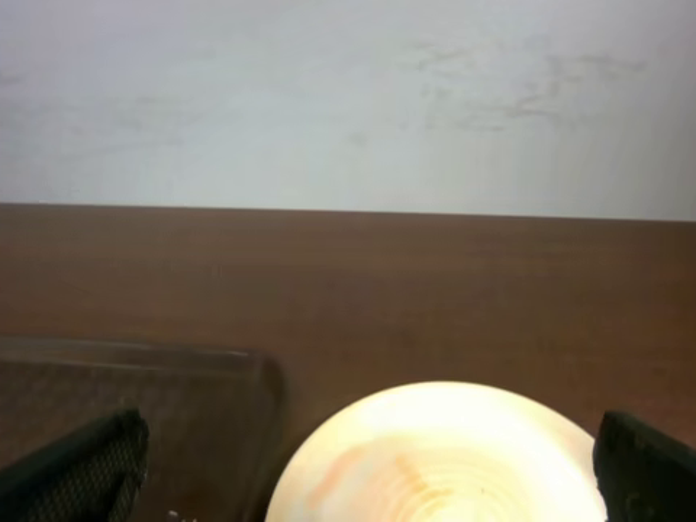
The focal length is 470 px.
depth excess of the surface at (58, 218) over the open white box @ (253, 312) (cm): open white box not visible
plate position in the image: (438, 457)
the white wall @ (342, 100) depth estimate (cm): 56.6
